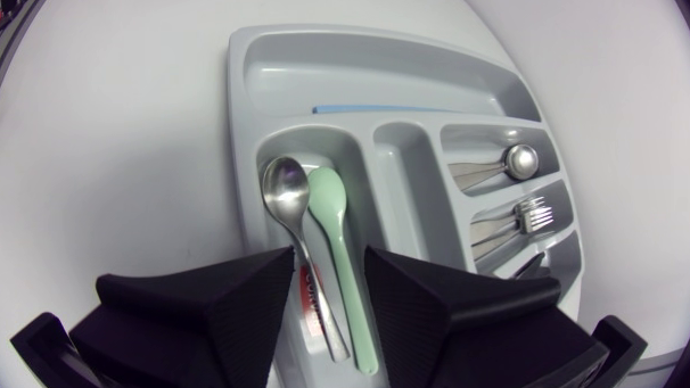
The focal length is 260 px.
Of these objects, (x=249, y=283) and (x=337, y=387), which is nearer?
(x=249, y=283)

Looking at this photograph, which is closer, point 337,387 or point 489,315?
point 489,315

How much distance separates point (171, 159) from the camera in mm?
133

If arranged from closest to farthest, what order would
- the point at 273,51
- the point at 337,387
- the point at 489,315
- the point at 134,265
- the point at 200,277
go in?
the point at 489,315
the point at 200,277
the point at 134,265
the point at 337,387
the point at 273,51

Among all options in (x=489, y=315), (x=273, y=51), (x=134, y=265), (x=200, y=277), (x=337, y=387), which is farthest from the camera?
(x=273, y=51)

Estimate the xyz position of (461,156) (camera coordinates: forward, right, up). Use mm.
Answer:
(232, 113, 35)

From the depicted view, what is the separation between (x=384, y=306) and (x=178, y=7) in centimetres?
28.8

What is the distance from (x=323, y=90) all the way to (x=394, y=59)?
0.074 metres

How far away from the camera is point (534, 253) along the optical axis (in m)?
0.214

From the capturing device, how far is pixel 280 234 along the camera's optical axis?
145 mm

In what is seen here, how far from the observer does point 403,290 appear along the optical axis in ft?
0.221

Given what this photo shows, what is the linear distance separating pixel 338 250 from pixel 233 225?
64 millimetres

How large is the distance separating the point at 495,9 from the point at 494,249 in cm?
58.7

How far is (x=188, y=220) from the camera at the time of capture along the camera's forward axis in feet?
0.424

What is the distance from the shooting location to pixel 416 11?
313mm

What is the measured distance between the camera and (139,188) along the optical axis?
0.120m

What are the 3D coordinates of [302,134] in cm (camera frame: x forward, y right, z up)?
(13.9, -2.3, 3.3)

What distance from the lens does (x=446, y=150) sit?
0.220 m

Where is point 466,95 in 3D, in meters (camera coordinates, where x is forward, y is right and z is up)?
(0.279, 0.151, 0.121)

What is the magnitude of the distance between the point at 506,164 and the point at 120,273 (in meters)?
0.364

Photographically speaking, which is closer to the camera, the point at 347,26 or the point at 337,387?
the point at 337,387

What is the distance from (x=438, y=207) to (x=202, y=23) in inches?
9.65

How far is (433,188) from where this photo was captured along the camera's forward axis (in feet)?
0.527
